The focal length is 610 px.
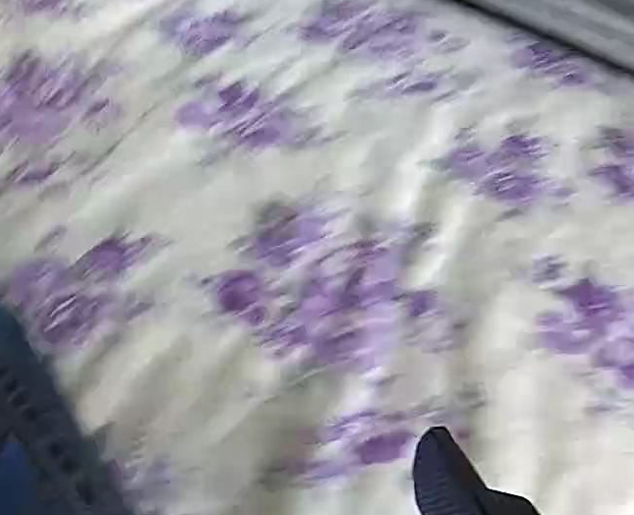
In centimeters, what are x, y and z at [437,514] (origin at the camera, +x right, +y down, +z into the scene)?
(2.2, 4.4, 9.8)

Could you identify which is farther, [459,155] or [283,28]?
[283,28]

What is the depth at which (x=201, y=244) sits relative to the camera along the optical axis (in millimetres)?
199

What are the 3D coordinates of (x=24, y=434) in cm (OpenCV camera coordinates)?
(-7.5, 4.6, 13.9)

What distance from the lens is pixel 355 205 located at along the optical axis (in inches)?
8.36

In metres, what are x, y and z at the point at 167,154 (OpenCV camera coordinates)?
(-0.057, -0.040, 0.226)

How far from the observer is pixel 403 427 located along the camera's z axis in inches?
6.20

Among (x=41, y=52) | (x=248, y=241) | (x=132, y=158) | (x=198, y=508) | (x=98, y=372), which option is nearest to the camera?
(x=198, y=508)

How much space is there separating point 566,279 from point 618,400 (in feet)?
0.149

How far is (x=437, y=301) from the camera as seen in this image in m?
0.185

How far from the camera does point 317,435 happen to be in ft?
0.510

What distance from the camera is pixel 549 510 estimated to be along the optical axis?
139 millimetres

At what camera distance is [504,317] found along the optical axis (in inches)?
7.06

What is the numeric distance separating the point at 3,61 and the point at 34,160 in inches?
3.05

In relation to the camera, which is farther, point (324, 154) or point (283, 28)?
point (283, 28)

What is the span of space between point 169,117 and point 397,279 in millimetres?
119

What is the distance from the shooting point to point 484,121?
25.0cm

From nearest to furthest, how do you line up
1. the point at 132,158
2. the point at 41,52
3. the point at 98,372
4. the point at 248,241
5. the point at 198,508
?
the point at 198,508 → the point at 98,372 → the point at 248,241 → the point at 132,158 → the point at 41,52

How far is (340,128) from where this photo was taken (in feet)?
0.792

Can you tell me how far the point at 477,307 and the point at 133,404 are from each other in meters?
0.106

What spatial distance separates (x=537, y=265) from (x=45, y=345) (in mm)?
160

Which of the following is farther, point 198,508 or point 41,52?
point 41,52

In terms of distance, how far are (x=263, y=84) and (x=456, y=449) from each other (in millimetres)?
198
